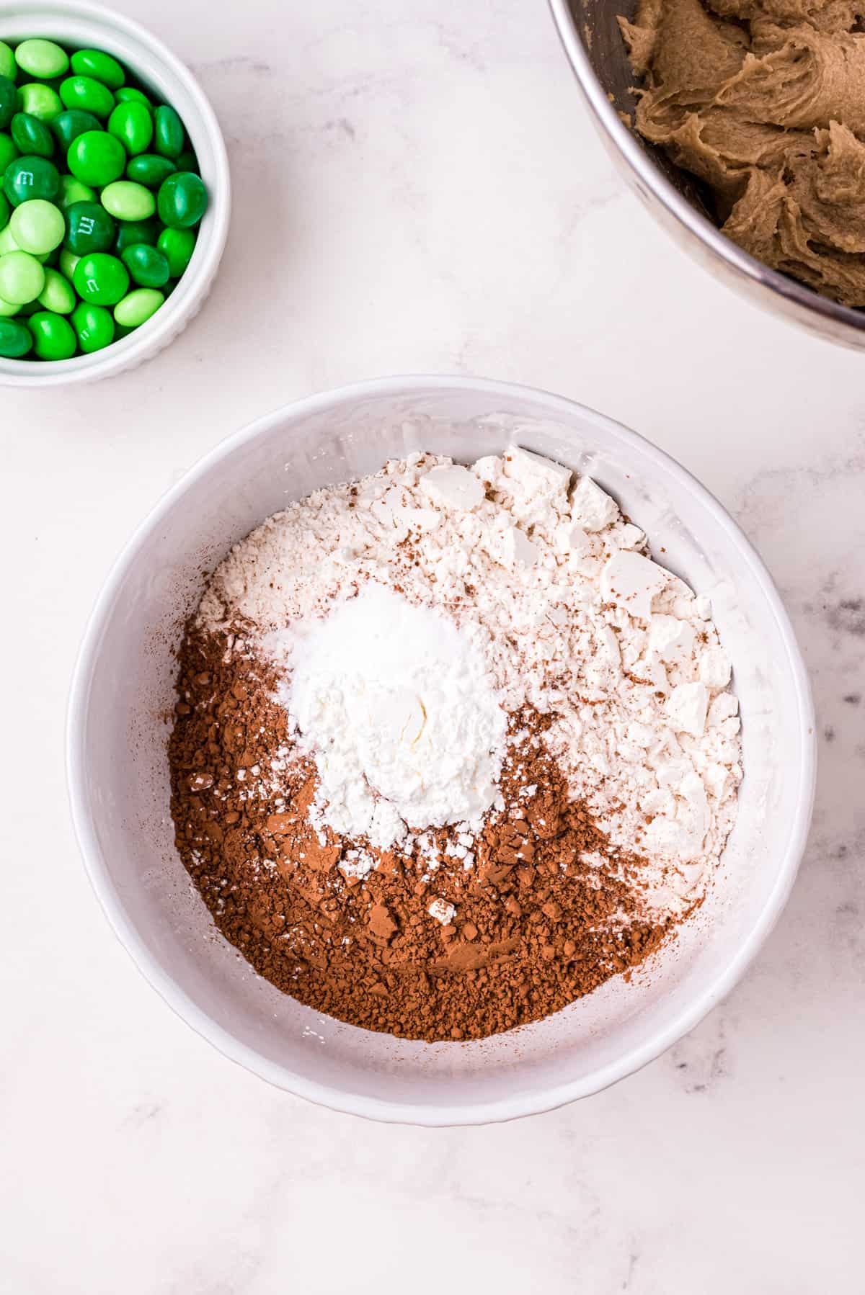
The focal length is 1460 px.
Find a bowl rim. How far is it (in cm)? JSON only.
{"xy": [324, 1090], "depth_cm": 35.6}
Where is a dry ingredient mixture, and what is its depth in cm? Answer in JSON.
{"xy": [450, 747], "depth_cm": 35.5}
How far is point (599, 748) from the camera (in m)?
0.360
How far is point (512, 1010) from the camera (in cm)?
36.9
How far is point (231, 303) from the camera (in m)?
0.401
